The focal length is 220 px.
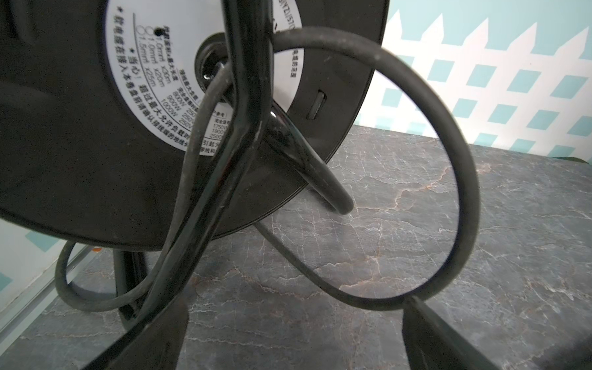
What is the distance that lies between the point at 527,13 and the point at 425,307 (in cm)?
42.8

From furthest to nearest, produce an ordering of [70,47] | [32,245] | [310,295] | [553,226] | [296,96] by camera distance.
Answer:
[553,226] → [32,245] → [310,295] → [296,96] → [70,47]

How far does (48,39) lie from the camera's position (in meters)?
0.08

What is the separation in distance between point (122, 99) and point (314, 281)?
17.8 cm

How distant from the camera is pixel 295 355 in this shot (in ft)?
0.53

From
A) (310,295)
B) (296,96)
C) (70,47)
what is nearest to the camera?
(70,47)

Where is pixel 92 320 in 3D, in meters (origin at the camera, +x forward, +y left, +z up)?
(0.169, 0.158, -0.099)

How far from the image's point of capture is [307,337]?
0.17 m

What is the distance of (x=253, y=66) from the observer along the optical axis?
8.5cm

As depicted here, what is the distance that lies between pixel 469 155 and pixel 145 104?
0.14m

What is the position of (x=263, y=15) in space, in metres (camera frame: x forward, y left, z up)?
(0.076, 0.011, 0.055)

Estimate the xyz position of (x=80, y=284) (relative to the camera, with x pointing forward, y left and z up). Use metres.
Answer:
(0.188, 0.185, -0.081)

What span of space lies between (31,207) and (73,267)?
0.15m

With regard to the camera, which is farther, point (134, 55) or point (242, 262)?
point (242, 262)

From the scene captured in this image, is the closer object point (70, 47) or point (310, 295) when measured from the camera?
point (70, 47)

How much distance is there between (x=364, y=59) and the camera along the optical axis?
85 millimetres

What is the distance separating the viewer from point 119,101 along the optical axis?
0.10 meters

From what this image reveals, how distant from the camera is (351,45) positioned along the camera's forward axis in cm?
8.4

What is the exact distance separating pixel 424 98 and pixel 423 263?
0.19 m

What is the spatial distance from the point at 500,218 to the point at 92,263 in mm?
436

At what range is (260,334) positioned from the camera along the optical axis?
17.0 centimetres

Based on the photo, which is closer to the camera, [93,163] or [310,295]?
[93,163]

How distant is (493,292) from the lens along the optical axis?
0.20 meters
